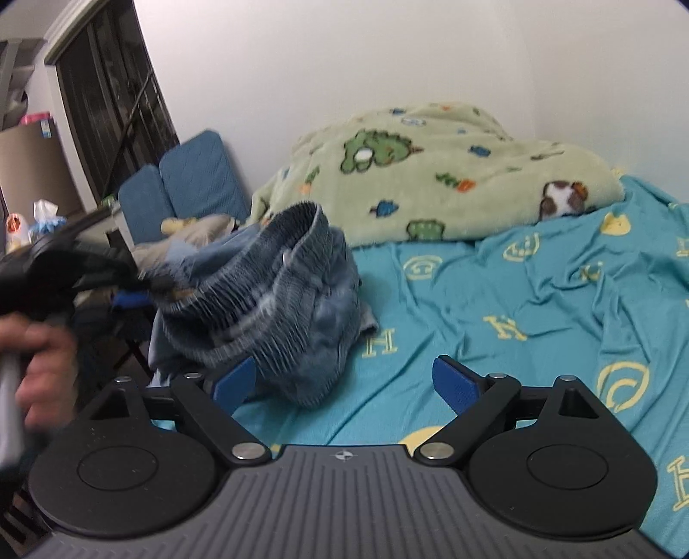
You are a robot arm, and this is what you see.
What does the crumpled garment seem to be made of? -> It seems to be made of blue denim.
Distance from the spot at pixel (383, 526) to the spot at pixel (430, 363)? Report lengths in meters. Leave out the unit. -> 0.267
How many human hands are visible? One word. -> One
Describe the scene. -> A black gripper with two blue-padded fingers faces a bed, with a crumpled blue garment and a bunched-up patterned cover on it. At the left, a person's hand is near a dark, blurry device. Behind it are a dark window and a blue chair against pale walls.
